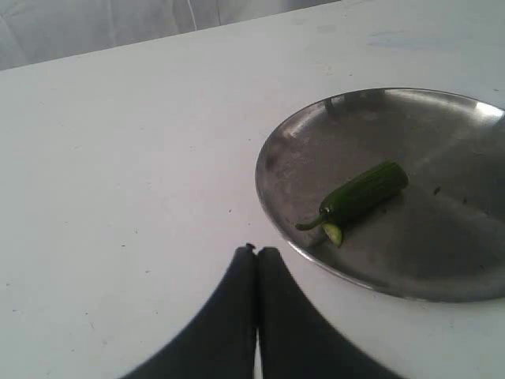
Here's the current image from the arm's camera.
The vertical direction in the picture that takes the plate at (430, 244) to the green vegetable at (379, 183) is up.
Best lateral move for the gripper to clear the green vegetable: left.
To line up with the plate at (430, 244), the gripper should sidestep right.
